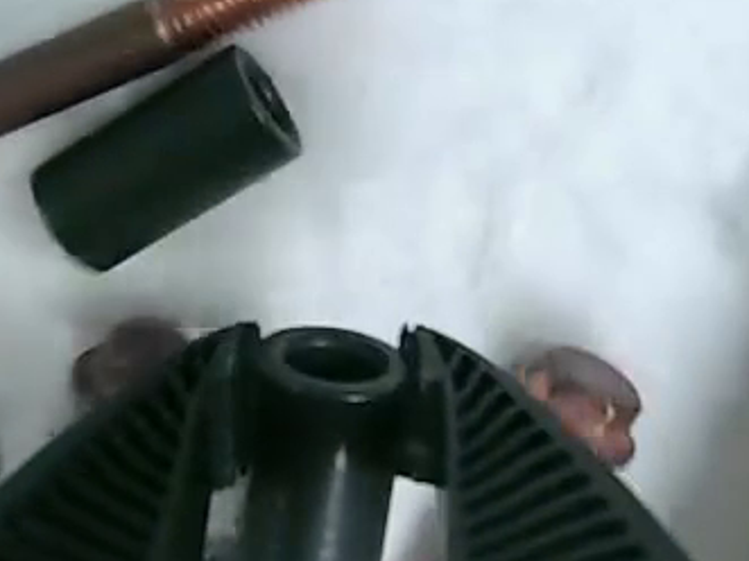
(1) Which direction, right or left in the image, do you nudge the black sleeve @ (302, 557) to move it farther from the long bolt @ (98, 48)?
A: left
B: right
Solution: B
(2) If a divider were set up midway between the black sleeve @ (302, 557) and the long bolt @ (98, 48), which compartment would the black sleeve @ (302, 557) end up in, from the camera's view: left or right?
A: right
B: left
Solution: A
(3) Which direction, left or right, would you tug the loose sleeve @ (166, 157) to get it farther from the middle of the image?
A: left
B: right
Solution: A
